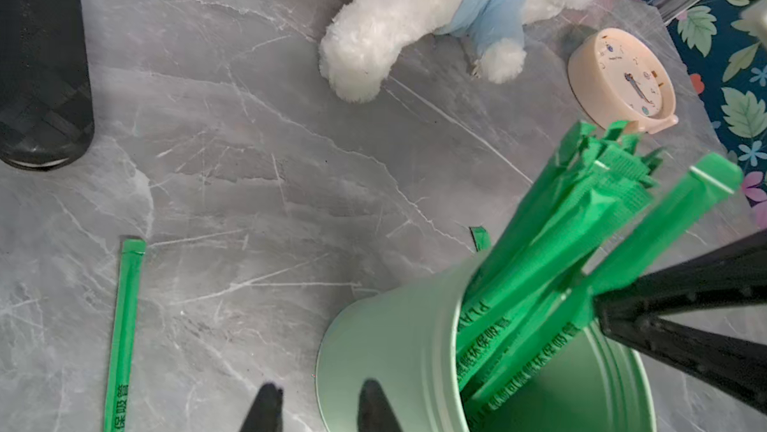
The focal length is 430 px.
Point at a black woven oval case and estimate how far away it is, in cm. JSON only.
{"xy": [34, 52], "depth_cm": 27.4}
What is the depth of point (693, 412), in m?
0.387
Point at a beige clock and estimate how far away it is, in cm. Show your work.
Position in the image: (616, 73)
Edge pixels: (595, 34), (644, 131)
Apparent span = √((644 − 595)² + (131 − 34)²) = 109 px
Real span ≈ 12.5 cm
Depth = focal length × real span / apparent span = 430 × 12.5 / 109 = 49.3 cm
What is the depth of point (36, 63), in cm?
27.2
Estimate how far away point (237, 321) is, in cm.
28.7
